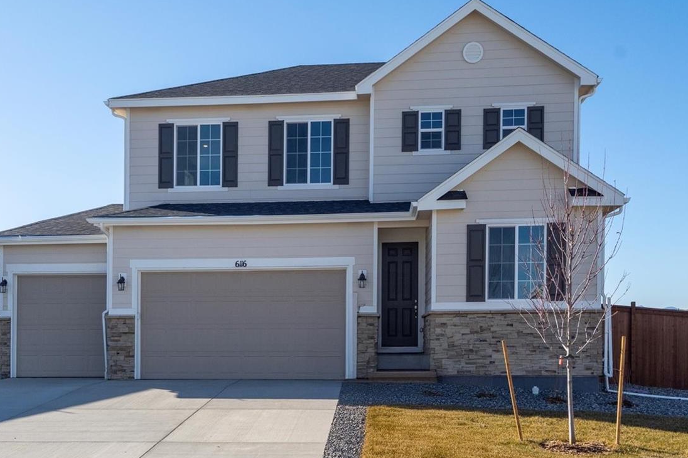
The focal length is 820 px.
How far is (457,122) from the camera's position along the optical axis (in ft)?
57.0

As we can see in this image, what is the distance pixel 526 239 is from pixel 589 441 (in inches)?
211

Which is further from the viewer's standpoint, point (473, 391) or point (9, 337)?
point (9, 337)

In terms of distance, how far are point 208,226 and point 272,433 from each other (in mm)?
6492

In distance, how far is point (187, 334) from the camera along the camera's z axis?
16690mm

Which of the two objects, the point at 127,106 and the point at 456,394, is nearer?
the point at 456,394

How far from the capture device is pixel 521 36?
17.0 metres

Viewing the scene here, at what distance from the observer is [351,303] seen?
16379 mm

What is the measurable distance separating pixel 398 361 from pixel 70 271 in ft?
23.8

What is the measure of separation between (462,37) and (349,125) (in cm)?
299

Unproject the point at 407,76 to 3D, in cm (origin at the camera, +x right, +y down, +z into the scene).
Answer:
(134, -326, 1748)

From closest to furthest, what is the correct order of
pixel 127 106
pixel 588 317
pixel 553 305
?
pixel 553 305 → pixel 588 317 → pixel 127 106

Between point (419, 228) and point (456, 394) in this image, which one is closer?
point (456, 394)

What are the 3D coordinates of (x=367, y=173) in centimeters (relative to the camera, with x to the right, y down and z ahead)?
(50, -120, 1772)

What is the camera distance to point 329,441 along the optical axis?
412 inches

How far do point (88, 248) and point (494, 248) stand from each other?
8553mm

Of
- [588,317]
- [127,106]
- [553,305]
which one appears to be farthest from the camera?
[127,106]

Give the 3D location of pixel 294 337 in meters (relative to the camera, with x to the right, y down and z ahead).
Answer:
(-1.01, 2.20, 16.52)

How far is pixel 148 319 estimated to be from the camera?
16739 millimetres

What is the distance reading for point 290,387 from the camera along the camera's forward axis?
49.6 feet

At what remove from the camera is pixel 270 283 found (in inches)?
656

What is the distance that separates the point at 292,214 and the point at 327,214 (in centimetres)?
70

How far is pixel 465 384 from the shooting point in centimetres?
1527
